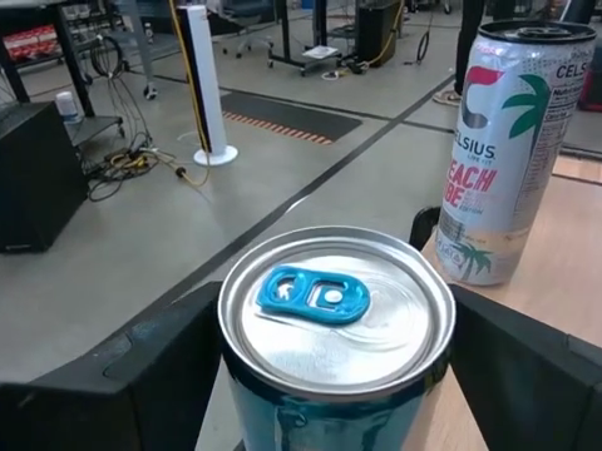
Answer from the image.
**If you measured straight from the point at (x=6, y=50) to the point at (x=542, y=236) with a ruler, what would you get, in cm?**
roughly 312.8 cm

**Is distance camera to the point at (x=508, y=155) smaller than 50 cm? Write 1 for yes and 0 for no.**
1

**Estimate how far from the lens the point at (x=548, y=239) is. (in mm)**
roughly 305 mm

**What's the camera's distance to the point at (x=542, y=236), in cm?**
roughly 31.0 cm

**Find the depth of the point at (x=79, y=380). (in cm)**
roughly 5.7 cm

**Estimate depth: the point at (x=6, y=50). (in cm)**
roughly 246.0 cm

